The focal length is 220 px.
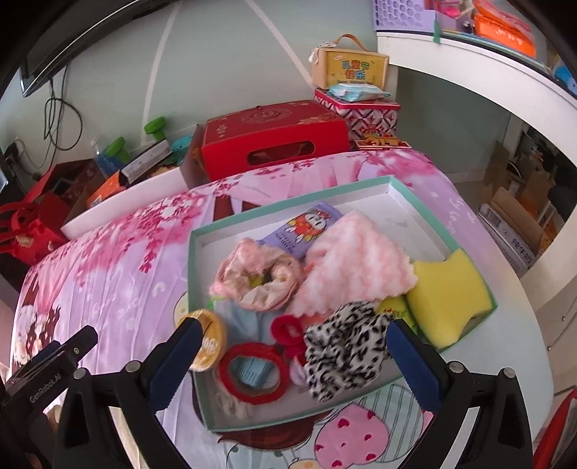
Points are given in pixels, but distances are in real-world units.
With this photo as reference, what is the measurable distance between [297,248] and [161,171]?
1.393ft

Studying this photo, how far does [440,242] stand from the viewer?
229 mm

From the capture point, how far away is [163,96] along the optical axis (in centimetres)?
45.0

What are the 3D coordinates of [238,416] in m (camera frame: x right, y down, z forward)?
(-0.047, 0.141, 0.153)

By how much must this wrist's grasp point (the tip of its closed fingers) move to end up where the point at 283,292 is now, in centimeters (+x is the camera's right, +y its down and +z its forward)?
(-0.8, -0.6, 4.7)

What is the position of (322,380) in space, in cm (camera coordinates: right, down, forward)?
(1.8, 7.5, 11.7)

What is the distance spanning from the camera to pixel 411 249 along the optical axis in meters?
0.239

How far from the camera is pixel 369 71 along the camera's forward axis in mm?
450

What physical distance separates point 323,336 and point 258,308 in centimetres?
5.9

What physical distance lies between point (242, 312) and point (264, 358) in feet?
0.142

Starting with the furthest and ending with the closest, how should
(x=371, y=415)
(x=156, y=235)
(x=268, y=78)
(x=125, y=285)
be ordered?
(x=268, y=78) > (x=156, y=235) > (x=125, y=285) > (x=371, y=415)

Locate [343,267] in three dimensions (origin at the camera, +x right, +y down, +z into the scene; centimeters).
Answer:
(3.9, 1.0, 17.0)

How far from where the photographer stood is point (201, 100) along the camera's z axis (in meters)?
0.505

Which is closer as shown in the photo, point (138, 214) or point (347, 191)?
point (347, 191)

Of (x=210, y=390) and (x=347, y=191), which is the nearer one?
(x=210, y=390)

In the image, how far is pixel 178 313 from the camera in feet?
0.740

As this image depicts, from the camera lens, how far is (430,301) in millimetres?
148

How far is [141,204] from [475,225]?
24.41 inches

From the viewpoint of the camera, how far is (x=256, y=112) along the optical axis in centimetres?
52.1

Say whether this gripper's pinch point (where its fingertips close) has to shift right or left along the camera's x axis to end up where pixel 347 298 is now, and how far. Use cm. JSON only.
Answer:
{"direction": "right", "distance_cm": 4.4}

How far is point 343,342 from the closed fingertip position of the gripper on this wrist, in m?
0.037

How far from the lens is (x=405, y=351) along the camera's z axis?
8.1cm

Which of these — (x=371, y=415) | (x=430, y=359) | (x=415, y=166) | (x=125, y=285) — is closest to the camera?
(x=430, y=359)

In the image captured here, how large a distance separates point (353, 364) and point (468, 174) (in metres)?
1.511

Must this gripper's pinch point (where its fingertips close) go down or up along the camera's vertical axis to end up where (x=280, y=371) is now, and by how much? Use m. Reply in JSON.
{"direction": "down", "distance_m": 0.056}

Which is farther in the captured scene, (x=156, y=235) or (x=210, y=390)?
(x=156, y=235)

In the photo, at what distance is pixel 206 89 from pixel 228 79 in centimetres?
7.0
